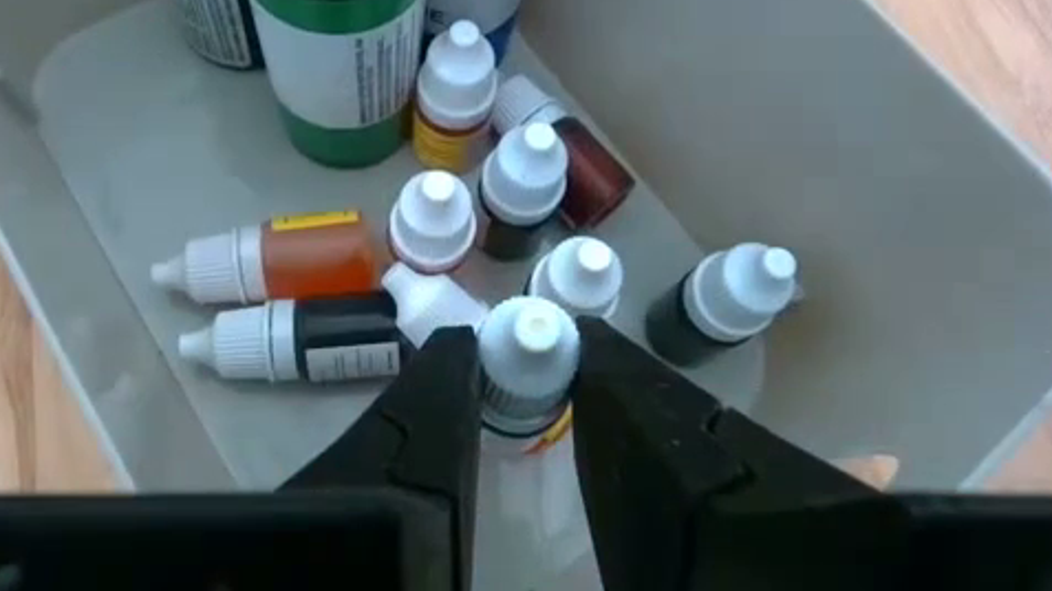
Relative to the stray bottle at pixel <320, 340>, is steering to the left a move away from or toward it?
toward
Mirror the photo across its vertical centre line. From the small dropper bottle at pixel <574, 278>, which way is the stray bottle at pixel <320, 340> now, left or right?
right
